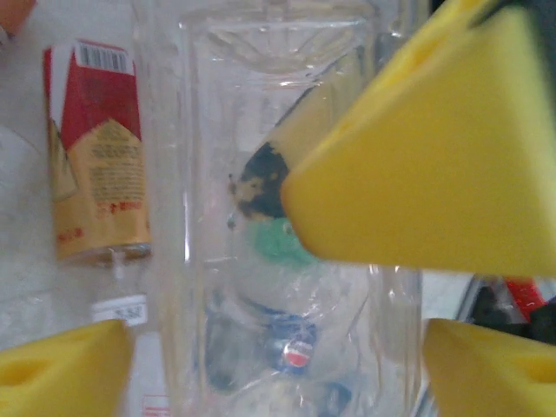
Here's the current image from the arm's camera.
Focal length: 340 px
farther from camera (the red-and-gold label seen at column 95, row 156 vs the spot at pixel column 208, row 143) ... spot at pixel column 208, row 143
farther item, the spot at pixel column 131, row 175 vs the spot at pixel column 396, row 243 ... spot at pixel column 131, row 175
the spot at pixel column 97, row 244 distance from lens (cm) ... 18.9
farther target (the spot at pixel column 203, row 282, the spot at pixel column 128, row 314) ... spot at pixel column 203, row 282
